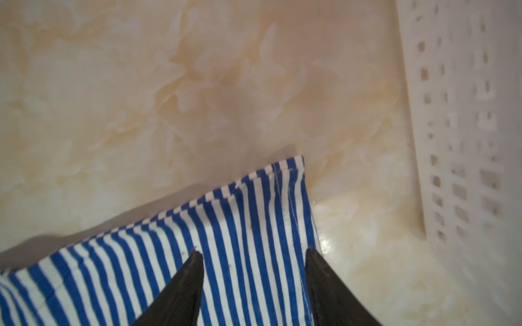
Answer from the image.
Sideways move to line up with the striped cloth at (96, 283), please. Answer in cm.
left by 9.8 centimeters
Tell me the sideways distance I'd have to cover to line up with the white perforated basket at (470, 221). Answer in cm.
right by 9.9 centimeters
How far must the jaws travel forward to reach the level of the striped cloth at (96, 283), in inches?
approximately 0.3 inches
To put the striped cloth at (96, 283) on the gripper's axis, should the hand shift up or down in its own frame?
down
